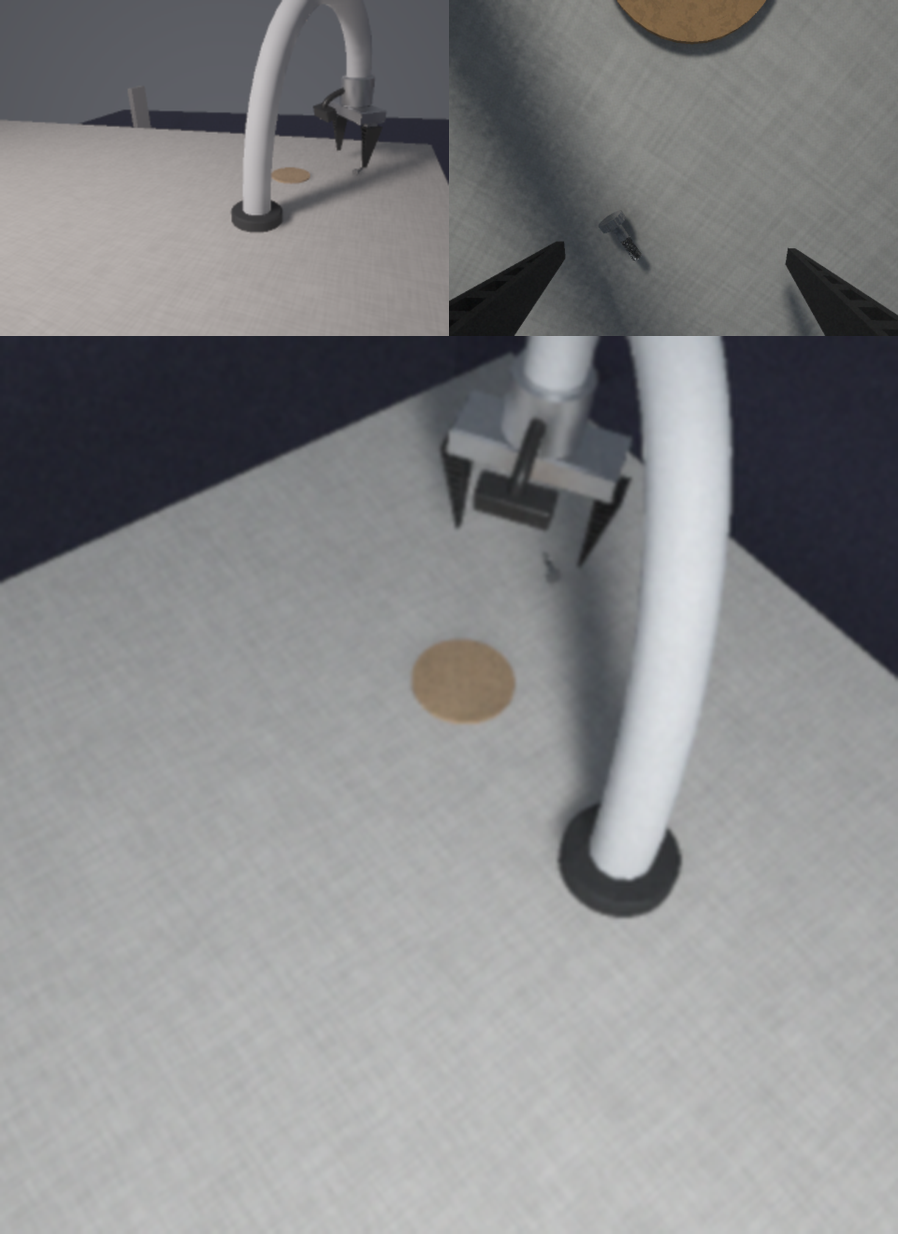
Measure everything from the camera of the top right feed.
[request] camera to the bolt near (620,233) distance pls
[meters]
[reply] Around 0.129 m
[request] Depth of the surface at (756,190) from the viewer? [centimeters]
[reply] Around 13.2 cm
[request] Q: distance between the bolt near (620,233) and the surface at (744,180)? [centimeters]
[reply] Around 7.5 cm
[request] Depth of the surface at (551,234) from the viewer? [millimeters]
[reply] Around 140 mm
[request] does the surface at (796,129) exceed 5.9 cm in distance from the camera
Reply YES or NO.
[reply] YES
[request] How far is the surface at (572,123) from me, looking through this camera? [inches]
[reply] Around 4.9 in
